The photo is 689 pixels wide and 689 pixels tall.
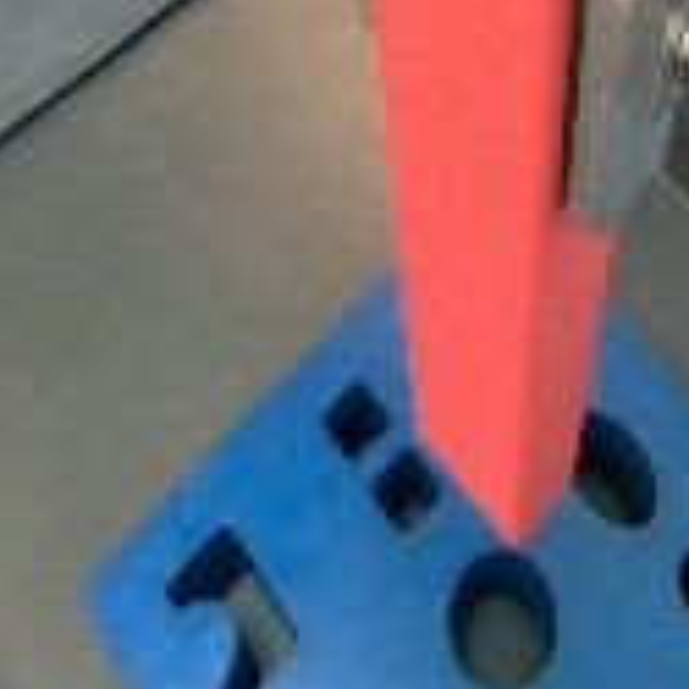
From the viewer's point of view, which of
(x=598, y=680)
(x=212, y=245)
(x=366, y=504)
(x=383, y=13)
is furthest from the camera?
(x=212, y=245)

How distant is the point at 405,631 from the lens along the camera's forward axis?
34.0 cm

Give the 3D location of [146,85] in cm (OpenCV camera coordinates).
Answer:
(-11.6, -11.6, 52.3)

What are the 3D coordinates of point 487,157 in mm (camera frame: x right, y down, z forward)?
(23, -23, 137)

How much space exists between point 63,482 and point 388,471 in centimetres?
16.5

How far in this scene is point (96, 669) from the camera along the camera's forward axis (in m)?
0.401

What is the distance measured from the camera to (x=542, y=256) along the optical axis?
0.142m

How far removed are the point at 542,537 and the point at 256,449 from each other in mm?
123

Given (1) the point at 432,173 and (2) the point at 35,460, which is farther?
(2) the point at 35,460

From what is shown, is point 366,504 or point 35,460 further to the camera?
point 35,460

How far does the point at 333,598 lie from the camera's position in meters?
0.348

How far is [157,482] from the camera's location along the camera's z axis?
43.0 cm

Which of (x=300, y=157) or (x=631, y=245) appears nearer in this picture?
(x=631, y=245)

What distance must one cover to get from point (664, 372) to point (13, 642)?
301 mm

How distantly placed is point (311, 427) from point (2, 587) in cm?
15.7

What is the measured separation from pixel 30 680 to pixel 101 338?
0.127 m

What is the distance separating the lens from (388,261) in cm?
45.9

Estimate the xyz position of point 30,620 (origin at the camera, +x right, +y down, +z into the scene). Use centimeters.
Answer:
(-13.8, 9.1, 41.3)

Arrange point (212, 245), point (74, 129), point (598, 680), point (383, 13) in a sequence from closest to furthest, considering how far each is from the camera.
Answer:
point (383, 13) → point (598, 680) → point (212, 245) → point (74, 129)

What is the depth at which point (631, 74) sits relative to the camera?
0.354 feet

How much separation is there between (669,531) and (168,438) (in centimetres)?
23.8

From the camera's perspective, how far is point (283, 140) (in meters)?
0.496

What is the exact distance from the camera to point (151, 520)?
37.0 centimetres
